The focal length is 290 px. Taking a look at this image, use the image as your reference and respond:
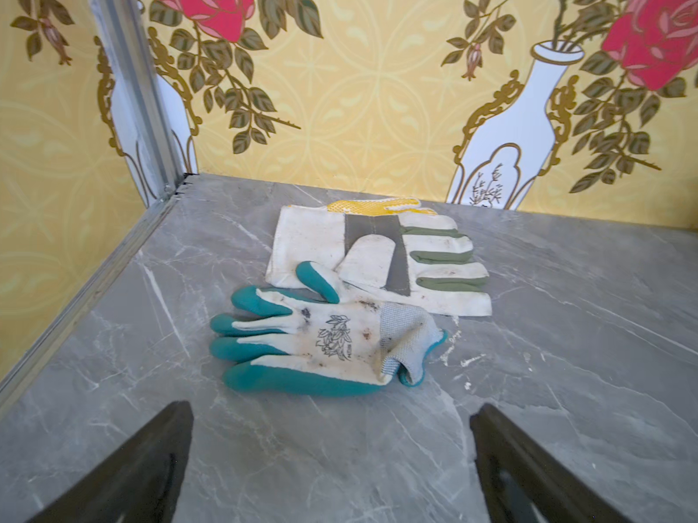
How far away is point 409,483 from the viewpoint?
217 mm

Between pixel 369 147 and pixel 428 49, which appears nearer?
pixel 428 49

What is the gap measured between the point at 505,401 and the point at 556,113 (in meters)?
0.383

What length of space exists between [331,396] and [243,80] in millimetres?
396

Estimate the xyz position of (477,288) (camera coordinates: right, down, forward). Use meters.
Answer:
(0.144, 0.028, 0.345)

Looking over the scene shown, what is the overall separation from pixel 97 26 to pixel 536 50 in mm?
536

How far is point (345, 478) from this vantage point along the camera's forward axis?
21.3 cm

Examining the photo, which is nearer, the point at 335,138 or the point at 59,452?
the point at 59,452

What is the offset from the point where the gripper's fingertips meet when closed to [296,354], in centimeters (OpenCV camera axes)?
(-3.9, 2.7, 15.7)

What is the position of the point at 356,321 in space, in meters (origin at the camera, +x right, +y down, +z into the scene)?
(0.006, 0.055, 0.287)

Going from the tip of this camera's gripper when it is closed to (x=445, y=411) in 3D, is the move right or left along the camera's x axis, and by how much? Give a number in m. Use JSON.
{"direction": "right", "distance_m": 0.087}

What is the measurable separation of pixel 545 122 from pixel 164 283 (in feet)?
1.782

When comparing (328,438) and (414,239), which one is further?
(414,239)

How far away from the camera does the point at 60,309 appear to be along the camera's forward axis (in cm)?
30.7

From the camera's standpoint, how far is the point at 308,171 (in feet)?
1.573

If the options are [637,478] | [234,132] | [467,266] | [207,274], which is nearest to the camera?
[637,478]

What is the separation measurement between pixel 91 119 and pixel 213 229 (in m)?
0.181

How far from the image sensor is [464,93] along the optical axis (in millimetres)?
413

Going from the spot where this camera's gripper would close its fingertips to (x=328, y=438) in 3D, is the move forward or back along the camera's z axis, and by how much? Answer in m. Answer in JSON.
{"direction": "forward", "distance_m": 0.132}

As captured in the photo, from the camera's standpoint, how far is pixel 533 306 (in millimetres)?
353

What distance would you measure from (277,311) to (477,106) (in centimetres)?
38.2

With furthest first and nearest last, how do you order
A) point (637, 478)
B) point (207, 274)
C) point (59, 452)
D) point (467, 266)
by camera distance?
point (467, 266), point (207, 274), point (637, 478), point (59, 452)

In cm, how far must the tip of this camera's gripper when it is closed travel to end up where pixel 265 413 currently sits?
16.4

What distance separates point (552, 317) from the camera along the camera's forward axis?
34.4 centimetres

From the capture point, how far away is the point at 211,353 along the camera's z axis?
0.820 feet

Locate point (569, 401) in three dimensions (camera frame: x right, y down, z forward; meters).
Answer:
(0.193, 0.116, 0.278)

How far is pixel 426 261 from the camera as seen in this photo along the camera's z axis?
1.197 ft
